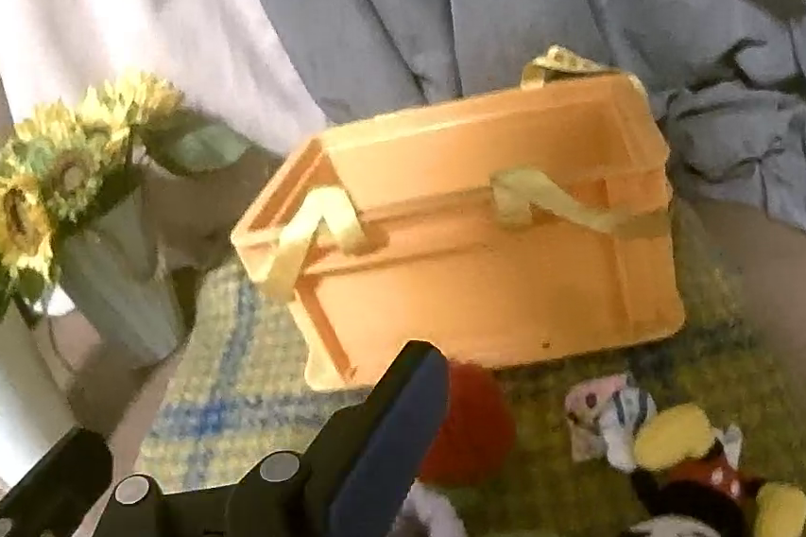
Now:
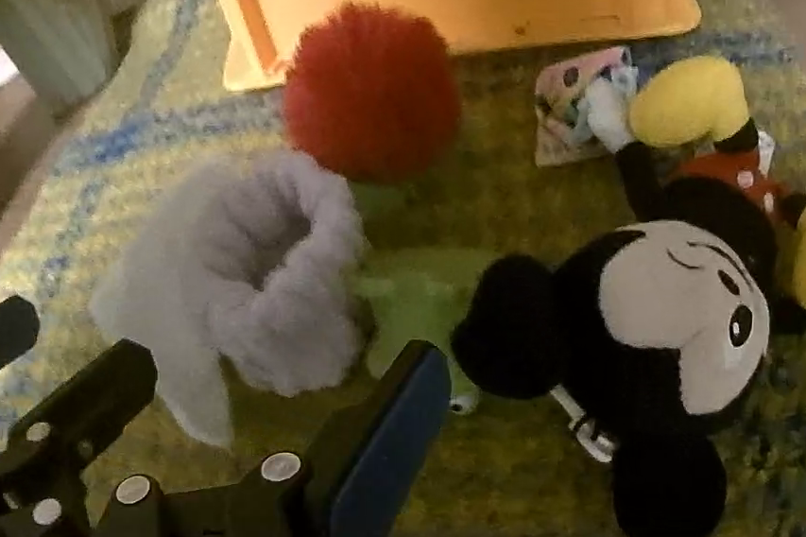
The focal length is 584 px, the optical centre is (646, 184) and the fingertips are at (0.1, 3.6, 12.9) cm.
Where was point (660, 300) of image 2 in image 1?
out of view
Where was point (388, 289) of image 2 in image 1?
out of view
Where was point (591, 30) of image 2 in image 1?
[600, 343]
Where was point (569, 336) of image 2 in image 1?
out of view
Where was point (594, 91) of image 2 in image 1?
[609, 424]
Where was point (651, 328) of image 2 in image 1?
out of view
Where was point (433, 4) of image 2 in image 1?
[475, 332]
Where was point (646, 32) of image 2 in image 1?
[644, 339]
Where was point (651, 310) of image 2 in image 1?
out of view
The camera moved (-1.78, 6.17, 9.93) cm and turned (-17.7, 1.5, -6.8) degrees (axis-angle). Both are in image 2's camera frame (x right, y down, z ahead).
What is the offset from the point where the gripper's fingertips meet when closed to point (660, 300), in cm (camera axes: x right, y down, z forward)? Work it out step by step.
Same point in image 1: out of view, so can't triangulate
Depth ≈ 13.7 cm
Right of the camera = (x − centre x) × depth ÷ focal length = (660 − 646) × 13.7 ÷ 584 = 0.3 cm
Down from the camera = (y − centre y) × depth ÷ focal length = (300 − 184) × 13.7 ÷ 584 = 2.7 cm
Offset = (right, down, depth) − fingertips = (0.3, 2.7, 13.7) − (0.1, 3.6, 12.9) = (0.2, -0.9, 0.8) cm
Between the fingers? maybe
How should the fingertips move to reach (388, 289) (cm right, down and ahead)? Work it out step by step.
Same point in image 1: out of view, so can't triangulate
Depth ≈ 15.8 cm
Right of the camera ≈ -7.6 cm
Down from the camera ≈ 3.1 cm
Offset = (right, down, depth) − fingertips = (-7.6, 3.1, 15.8) − (0.1, 3.6, 12.9) = (-7.7, -0.5, 2.9) cm
Between the fingers? no
